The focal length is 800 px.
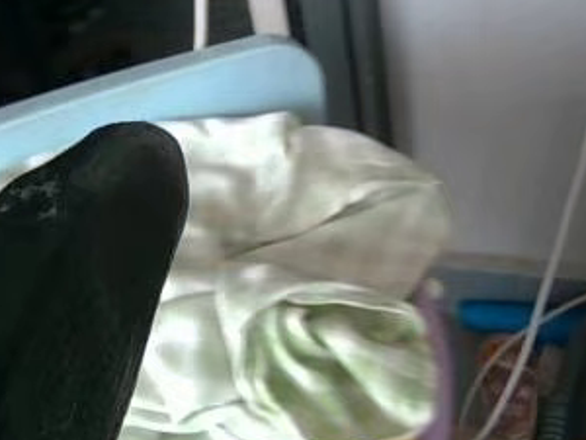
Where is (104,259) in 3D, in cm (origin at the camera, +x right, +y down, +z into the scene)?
(-1.8, 0.3, 7.9)

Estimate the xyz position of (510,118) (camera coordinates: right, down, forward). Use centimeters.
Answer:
(25.3, -11.8, 90.0)

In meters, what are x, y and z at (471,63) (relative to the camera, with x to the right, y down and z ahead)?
(0.201, -0.176, 0.869)

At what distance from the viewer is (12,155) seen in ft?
1.716

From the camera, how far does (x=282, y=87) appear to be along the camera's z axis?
0.514m

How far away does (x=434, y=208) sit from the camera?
17.56 inches

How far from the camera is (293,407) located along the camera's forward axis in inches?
13.28

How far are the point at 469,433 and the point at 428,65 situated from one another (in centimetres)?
43.5

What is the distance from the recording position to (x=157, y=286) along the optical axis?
0.320ft

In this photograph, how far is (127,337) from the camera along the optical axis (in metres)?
0.086

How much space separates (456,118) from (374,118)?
10.0cm

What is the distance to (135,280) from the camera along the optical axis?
88mm

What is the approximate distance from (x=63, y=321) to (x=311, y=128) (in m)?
0.435

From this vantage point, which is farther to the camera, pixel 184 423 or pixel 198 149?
pixel 198 149

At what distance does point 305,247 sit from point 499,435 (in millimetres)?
624

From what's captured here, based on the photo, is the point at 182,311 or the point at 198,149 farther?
the point at 198,149

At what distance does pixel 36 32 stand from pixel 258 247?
31.49 inches

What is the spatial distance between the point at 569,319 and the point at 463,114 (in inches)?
12.08

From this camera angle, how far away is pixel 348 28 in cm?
83.1

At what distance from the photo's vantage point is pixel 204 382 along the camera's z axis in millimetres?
340
